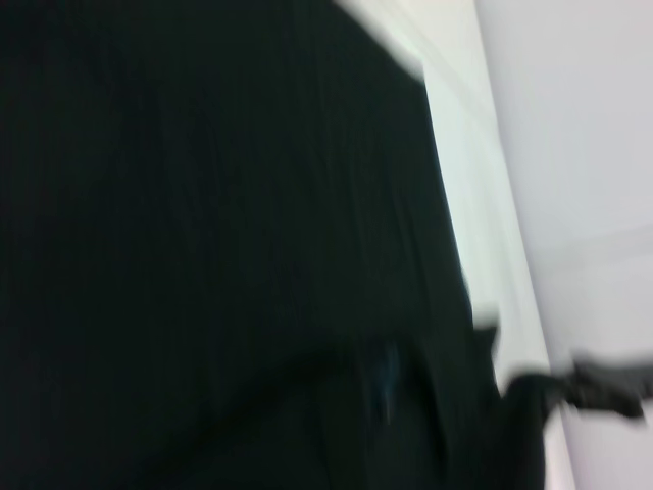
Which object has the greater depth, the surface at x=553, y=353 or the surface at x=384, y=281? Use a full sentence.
In this photo, of the surface at x=553, y=353 and the surface at x=384, y=281, the more distant one is the surface at x=553, y=353.
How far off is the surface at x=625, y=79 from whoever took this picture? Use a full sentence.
The camera depth at the surface at x=625, y=79 is 866mm.
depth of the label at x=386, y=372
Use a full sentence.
The distance from the camera to the label at x=386, y=372 is 401mm.
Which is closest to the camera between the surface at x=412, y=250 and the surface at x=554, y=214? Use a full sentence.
Measured from the camera, the closer of the surface at x=412, y=250 and the surface at x=554, y=214 is the surface at x=412, y=250.
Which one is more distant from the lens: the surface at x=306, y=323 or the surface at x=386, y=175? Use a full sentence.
When the surface at x=306, y=323 and the surface at x=386, y=175 are compared by camera distance, the farther is the surface at x=386, y=175.
